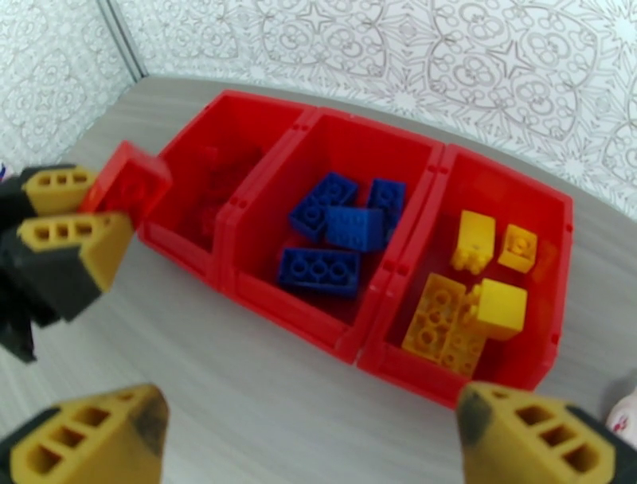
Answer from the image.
Input: Two claims: the small blue studded plastic brick seen at (317,269) is to the left of the yellow brick seen at (476,234), or the small blue studded plastic brick seen at (317,269) is to the right of the yellow brick seen at (476,234), from the camera's view. Which direction appears in the false claim: right or left?
Output: Right
Input: Is it wrong to say that the yellow brick seen at (476,234) sits left of the small blue studded plastic brick seen at (317,269) from the camera's point of view?
Output: Yes
